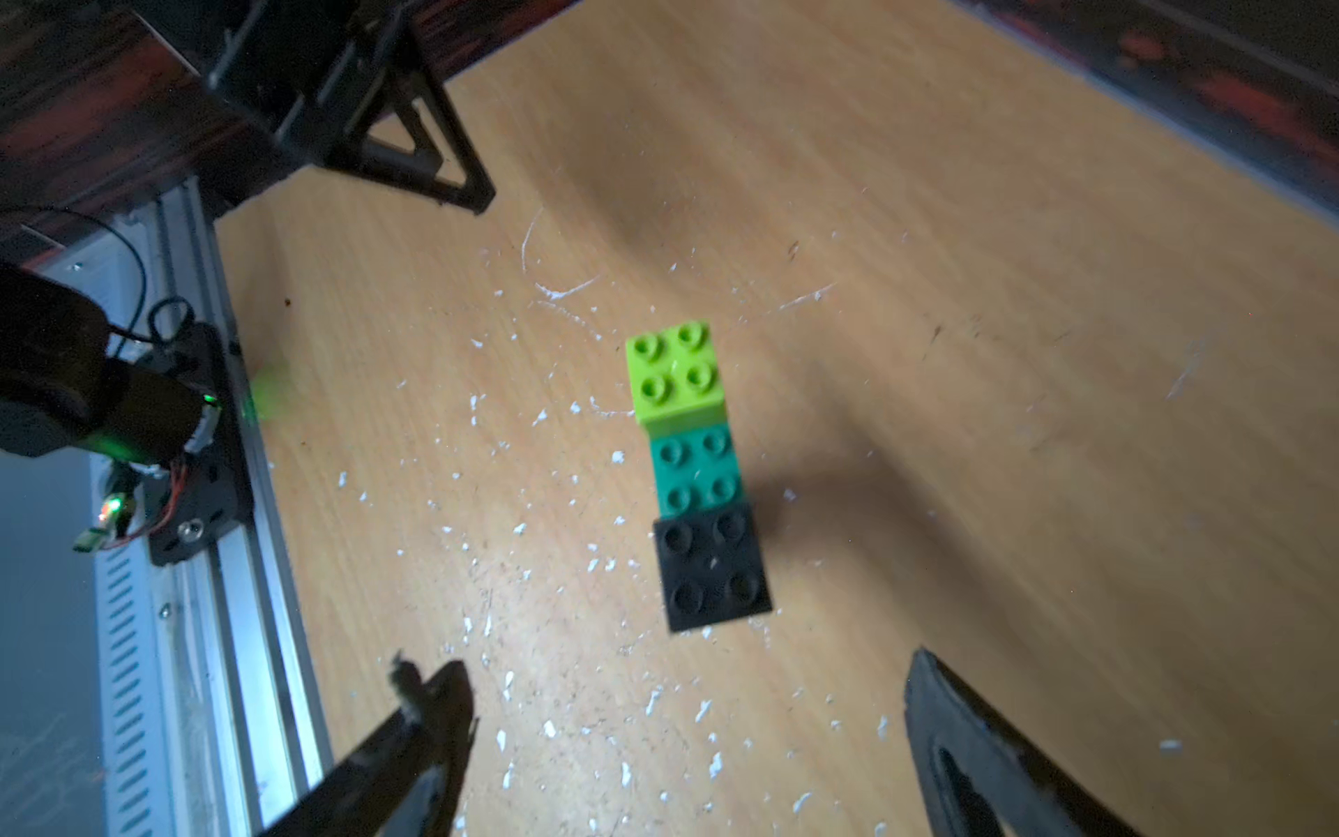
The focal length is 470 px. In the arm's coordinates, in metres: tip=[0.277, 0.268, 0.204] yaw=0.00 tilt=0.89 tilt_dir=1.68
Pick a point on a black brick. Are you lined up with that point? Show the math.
Black brick: pixel (713, 569)
Going straight down, the gripper lands at: (723, 653)
Offset right in the picture ≈ 0.005 m (measured in the arm's xy plane; from this camera angle, the point appears left of the landing spot)
Offset up in the picture ≈ 0.025 m
Picture right, in the arm's axes = (cos(yaw), sin(yaw)) = (cos(0.00), sin(0.00)) = (1.000, 0.000)
Picture up, in the arm's axes = (-sin(yaw), cos(yaw)) = (0.000, 1.000)
Move = offset right × picture right + offset up × picture up = 0.005 × (1.000, 0.000) + 0.025 × (0.000, 1.000) = (0.005, 0.025) m
Goal = tip + move = (0.277, 0.268) + (0.005, 0.025) = (0.282, 0.293) m
Length of the move = √(0.005² + 0.025²) = 0.025 m
Lined up (within 0.02 m)? 0.025 ≥ 0.02, so no
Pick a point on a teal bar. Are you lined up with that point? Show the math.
Teal bar: pixel (697, 467)
Going straight down, the gripper lands at: (723, 653)
Offset right in the picture ≈ -0.001 m
Offset up in the picture ≈ 0.059 m
Picture right, in the arm's axes = (cos(yaw), sin(yaw)) = (cos(0.00), sin(0.00)) = (1.000, 0.000)
Picture up, in the arm's axes = (-sin(yaw), cos(yaw)) = (0.000, 1.000)
Move = offset right × picture right + offset up × picture up = -0.001 × (1.000, 0.000) + 0.059 × (0.000, 1.000) = (-0.001, 0.059) m
Goal = tip + move = (0.277, 0.268) + (-0.001, 0.059) = (0.276, 0.327) m
Length of the move = √((-0.001)² + 0.059²) = 0.059 m
Lined up (within 0.02 m)? 0.059 ≥ 0.02, so no
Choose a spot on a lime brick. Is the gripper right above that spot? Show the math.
Lime brick: pixel (677, 376)
Going straight down, the gripper lands at: (723, 653)
Offset right in the picture ≈ -0.007 m
Offset up in the picture ≈ 0.087 m
Picture right, in the arm's axes = (cos(yaw), sin(yaw)) = (cos(0.00), sin(0.00)) = (1.000, 0.000)
Picture up, in the arm's axes = (-sin(yaw), cos(yaw)) = (0.000, 1.000)
Move = offset right × picture right + offset up × picture up = -0.007 × (1.000, 0.000) + 0.087 × (0.000, 1.000) = (-0.007, 0.087) m
Goal = tip + move = (0.277, 0.268) + (-0.007, 0.087) = (0.270, 0.355) m
Length of the move = √((-0.007)² + 0.087²) = 0.087 m
Lined up (within 0.02 m)? 0.087 ≥ 0.02, so no
